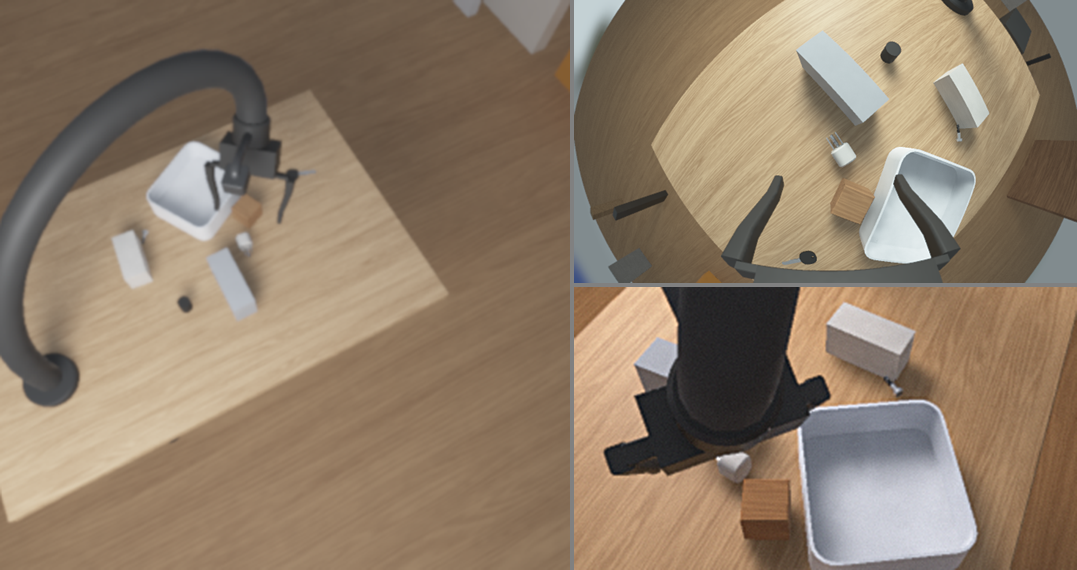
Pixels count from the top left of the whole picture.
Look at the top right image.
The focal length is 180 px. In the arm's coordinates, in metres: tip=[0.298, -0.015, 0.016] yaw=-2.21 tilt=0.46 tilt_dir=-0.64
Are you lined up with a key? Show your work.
Key: pixel (803, 259)
Spot straight below the gripper: (835, 166)
Offset right in the image ≈ -0.049 m
Offset up in the image ≈ -0.152 m
Image right, in the arm's axes = (cos(yaw), sin(yaw)) = (cos(-2.21), sin(-2.21)) = (-0.597, -0.803)
Image up, in the arm's axes = (-sin(yaw), cos(yaw)) = (0.803, -0.597)
Move = offset right × image right + offset up × image up = -0.049 × (-0.597, -0.803) + (-0.152) × (0.803, -0.597) = (-0.093, 0.130) m
Target = tip + move = (0.298, -0.015) + (-0.093, 0.130) = (0.205, 0.115) m
Distance to move = √((-0.093)² + 0.130²) = 0.160 m
Lined up (within 0.02 m)? 0.160 ≥ 0.02, so no
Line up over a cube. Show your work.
Cube: pixel (851, 202)
Spot straight below the gripper: (835, 166)
Offset right in the image ≈ 0.018 m
Offset up in the image ≈ -0.035 m
Image right, in the arm's axes = (cos(yaw), sin(yaw)) = (cos(-2.21), sin(-2.21)) = (-0.597, -0.803)
Image up, in the arm's axes = (-sin(yaw), cos(yaw)) = (0.803, -0.597)
Move = offset right × image right + offset up × image up = 0.018 × (-0.597, -0.803) + (-0.035) × (0.803, -0.597) = (-0.039, 0.006) m
Target = tip + move = (0.298, -0.015) + (-0.039, 0.006) = (0.259, -0.009) m
Distance to move = √((-0.039)² + 0.006²) = 0.039 m
Already lined up (within 0.02 m)? 0.039 ≥ 0.02, so no
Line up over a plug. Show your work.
Plug: pixel (842, 152)
Spot straight below the gripper: (835, 166)
Offset right in the image ≈ 0.006 m
Offset up in the image ≈ 0.022 m
Image right, in the arm's axes = (cos(yaw), sin(yaw)) = (cos(-2.21), sin(-2.21)) = (-0.597, -0.803)
Image up, in the arm's axes = (-sin(yaw), cos(yaw)) = (0.803, -0.597)
Move = offset right × image right + offset up × image up = 0.006 × (-0.597, -0.803) + 0.022 × (0.803, -0.597) = (0.014, -0.018) m
Target = tip + move = (0.298, -0.015) + (0.014, -0.018) = (0.312, -0.033) m
Distance to move = √(0.014² + (-0.018)²) = 0.023 m
Already lined up (within 0.02 m)? 0.023 ≥ 0.02, so no
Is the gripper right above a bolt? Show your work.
Bolt: pixel (958, 134)
Spot straight below the gripper: (835, 166)
Offset right in the image ≈ 0.196 m
Offset up in the image ≈ 0.045 m
Image right, in the arm's axes = (cos(yaw), sin(yaw)) = (cos(-2.21), sin(-2.21)) = (-0.597, -0.803)
Image up, in the arm's axes = (-sin(yaw), cos(yaw)) = (0.803, -0.597)
Move = offset right × image right + offset up × image up = 0.196 × (-0.597, -0.803) + 0.045 × (0.803, -0.597) = (-0.081, -0.184) m
Target = tip + move = (0.298, -0.015) + (-0.081, -0.184) = (0.217, -0.199) m
Distance to move = √((-0.081)² + (-0.184)²) = 0.201 m
Lined up (within 0.02 m)? 0.201 ≥ 0.02, so no
